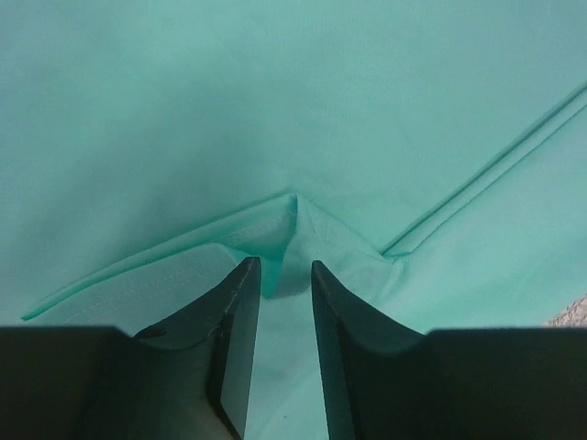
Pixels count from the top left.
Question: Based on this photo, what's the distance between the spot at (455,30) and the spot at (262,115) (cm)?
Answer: They're about 8.9 cm apart.

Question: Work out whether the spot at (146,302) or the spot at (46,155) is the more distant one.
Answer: The more distant is the spot at (146,302).

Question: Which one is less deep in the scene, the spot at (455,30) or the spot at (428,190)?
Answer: The spot at (455,30) is closer to the camera.

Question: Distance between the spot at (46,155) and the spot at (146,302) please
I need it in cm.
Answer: They're about 8.0 cm apart.

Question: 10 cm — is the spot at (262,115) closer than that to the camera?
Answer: no

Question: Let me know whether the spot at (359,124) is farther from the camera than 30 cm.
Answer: no

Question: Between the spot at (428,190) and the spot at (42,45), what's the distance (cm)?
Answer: My estimate is 17.6 cm.

